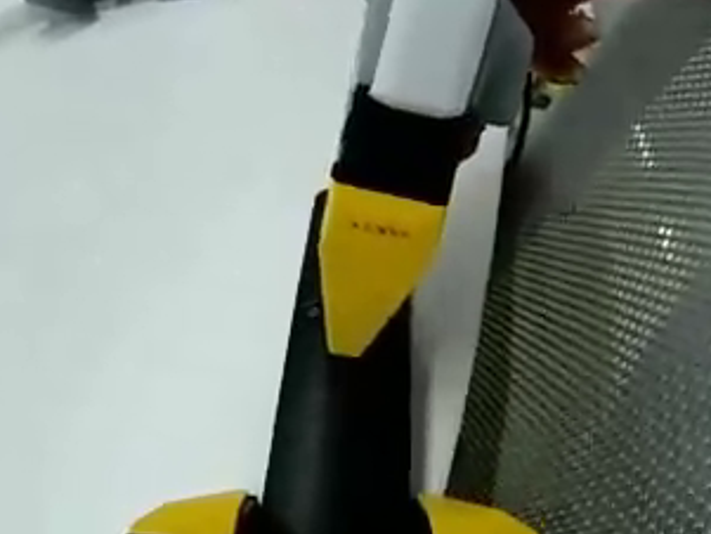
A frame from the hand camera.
Prompt: What is the depth value of the spot at pixel column 386, row 242?
Response: 110 mm

Prompt: How much distance separates the camera from the spot at pixel column 36, row 305?
Response: 174 mm

Prompt: Straight-line distance, the spot at pixel column 223, row 374 to the spot at pixel column 253, row 327?
Response: 21 mm

